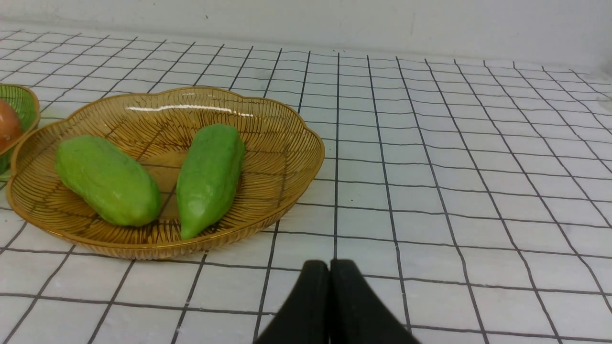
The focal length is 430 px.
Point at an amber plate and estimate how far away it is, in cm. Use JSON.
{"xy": [287, 143], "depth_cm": 44.0}
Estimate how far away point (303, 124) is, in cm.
43.7
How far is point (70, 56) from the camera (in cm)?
63.7
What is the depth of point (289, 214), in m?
0.372
